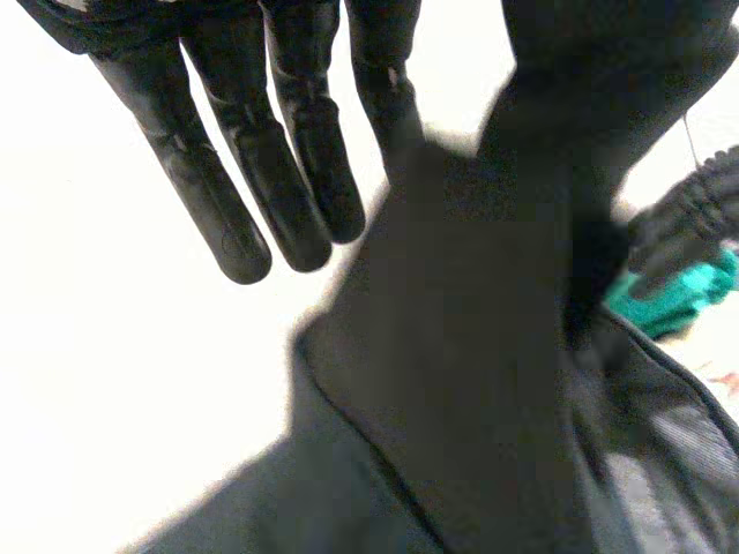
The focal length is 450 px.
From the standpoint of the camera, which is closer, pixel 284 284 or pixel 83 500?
pixel 83 500

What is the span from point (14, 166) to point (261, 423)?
41.3cm

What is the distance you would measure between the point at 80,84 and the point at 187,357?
35.2 centimetres

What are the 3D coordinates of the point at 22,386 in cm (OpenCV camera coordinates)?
(-35.3, 10.7, 45.6)

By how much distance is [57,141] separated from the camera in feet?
1.68

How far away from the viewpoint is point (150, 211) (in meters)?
0.56

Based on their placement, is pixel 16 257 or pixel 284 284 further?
pixel 284 284

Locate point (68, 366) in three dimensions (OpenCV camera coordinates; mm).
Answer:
(-325, 92, 483)

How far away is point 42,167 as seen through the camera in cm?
49.8

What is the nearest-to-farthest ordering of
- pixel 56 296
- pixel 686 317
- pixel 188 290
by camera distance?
pixel 686 317
pixel 56 296
pixel 188 290

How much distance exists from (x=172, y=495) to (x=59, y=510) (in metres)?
0.11

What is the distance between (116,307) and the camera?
521 millimetres

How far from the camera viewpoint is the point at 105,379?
0.50 m

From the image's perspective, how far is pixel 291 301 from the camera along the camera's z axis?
670 millimetres

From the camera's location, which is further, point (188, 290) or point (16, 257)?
point (188, 290)

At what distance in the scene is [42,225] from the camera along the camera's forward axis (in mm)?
489

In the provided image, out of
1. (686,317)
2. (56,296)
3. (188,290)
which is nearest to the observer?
(686,317)

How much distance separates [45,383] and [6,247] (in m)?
0.15

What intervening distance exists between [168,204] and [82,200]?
0.10 meters

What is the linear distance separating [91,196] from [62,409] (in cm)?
23.9

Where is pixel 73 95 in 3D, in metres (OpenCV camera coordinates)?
(-0.351, -0.219, 0.529)

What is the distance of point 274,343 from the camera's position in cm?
64.1

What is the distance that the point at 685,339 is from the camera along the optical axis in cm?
42.9
